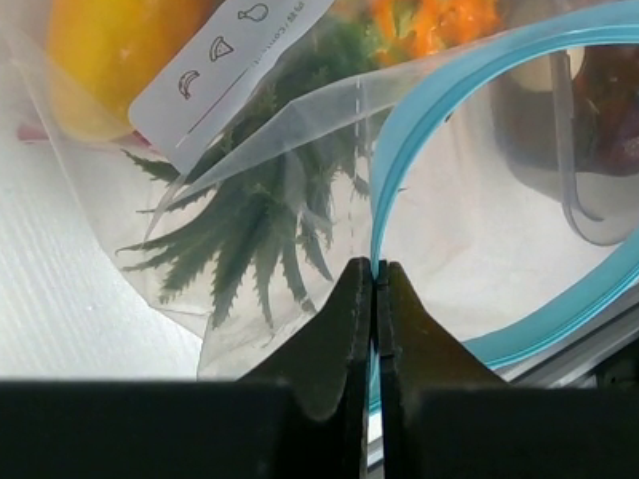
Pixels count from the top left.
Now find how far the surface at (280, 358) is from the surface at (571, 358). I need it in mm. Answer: 478 mm.
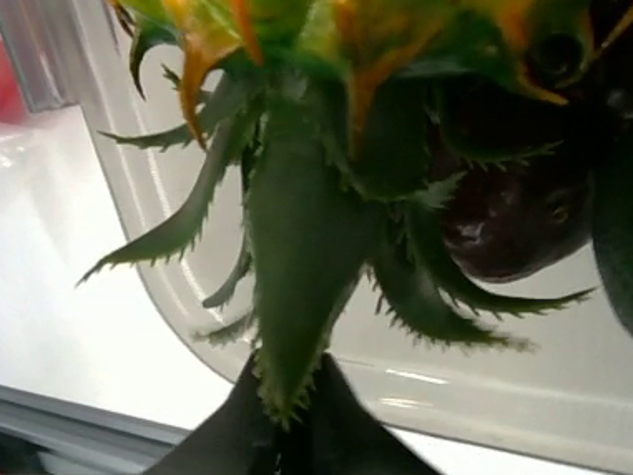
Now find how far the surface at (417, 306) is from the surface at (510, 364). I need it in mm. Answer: 50 mm.
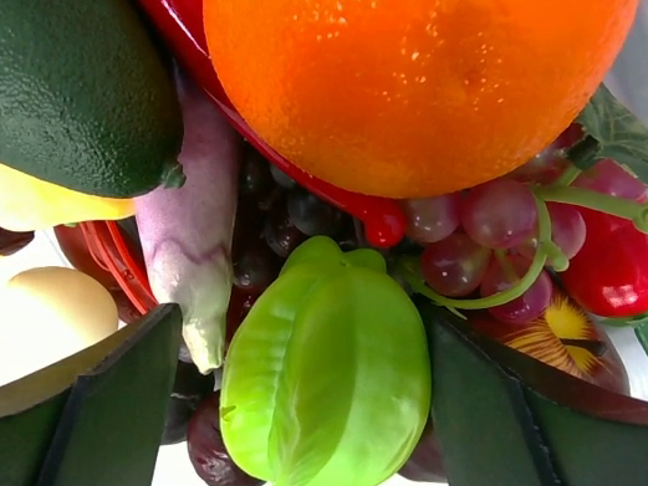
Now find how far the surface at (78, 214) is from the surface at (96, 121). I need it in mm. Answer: 68 mm.
